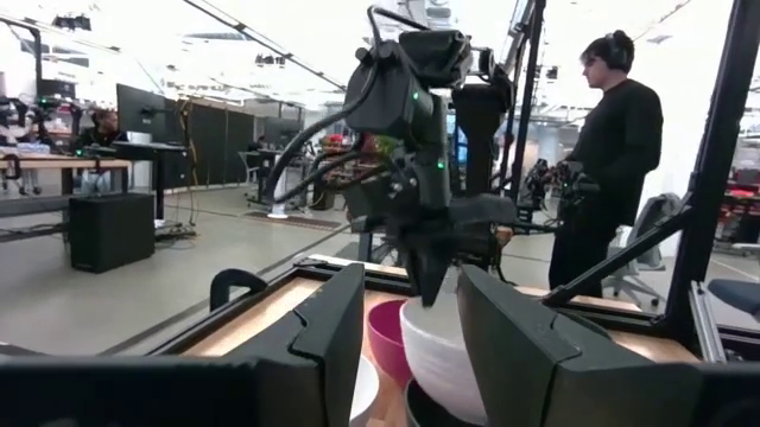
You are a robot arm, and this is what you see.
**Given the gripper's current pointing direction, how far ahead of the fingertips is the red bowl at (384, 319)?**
Looks like 361 mm.

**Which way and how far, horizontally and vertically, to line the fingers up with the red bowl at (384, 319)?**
Roughly 9 mm left and 264 mm down.

